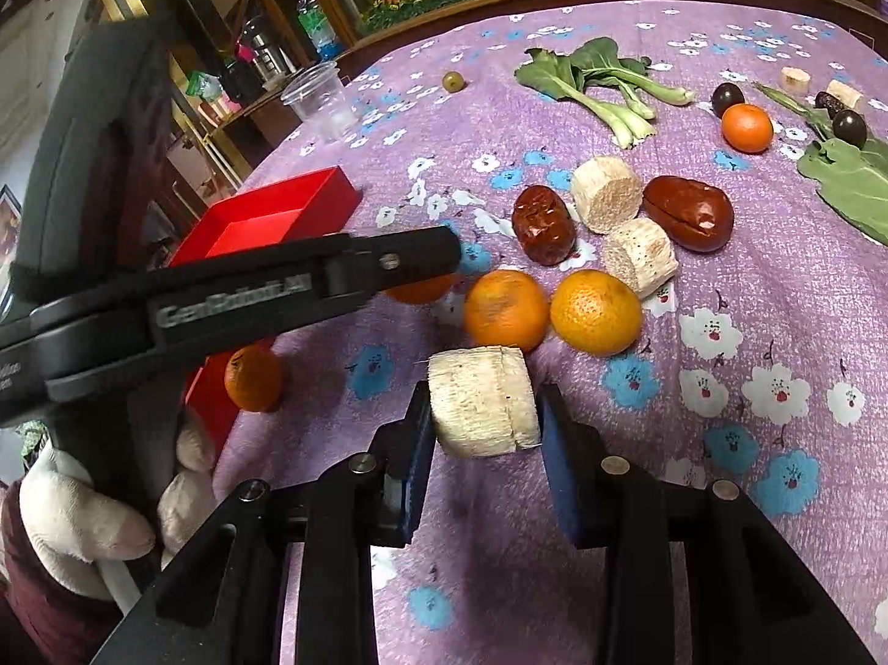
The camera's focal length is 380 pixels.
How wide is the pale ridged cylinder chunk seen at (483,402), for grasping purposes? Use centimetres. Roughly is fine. About 3 centimetres, judging by the image.
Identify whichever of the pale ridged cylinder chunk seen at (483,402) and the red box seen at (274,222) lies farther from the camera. The red box.
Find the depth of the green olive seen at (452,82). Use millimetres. The green olive seen at (452,82) sits about 348 millimetres away.
